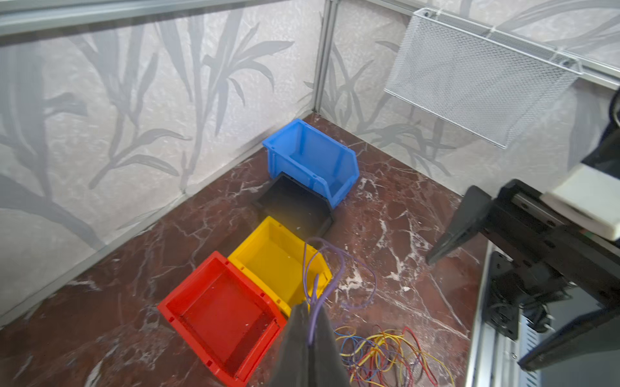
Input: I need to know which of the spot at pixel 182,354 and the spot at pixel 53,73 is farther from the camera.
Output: The spot at pixel 182,354 is further away.
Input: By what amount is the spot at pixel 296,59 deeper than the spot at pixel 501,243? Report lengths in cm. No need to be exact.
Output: Something like 50 cm.
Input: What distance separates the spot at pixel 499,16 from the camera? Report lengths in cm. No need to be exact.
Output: Looks like 51 cm.
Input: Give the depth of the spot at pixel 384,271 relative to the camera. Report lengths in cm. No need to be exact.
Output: 52 cm, roughly.
